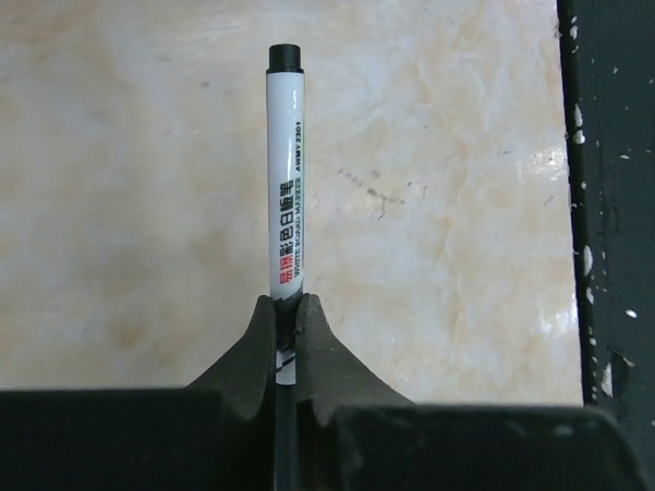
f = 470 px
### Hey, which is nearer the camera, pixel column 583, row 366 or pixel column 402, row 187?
pixel column 402, row 187

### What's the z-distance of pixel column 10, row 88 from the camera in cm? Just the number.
16.2

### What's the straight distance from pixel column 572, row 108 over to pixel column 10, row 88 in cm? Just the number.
23.5

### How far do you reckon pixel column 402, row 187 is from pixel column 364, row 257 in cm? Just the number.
3.4

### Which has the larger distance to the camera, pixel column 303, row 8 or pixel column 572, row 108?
pixel column 572, row 108

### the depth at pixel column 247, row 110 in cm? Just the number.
18.6

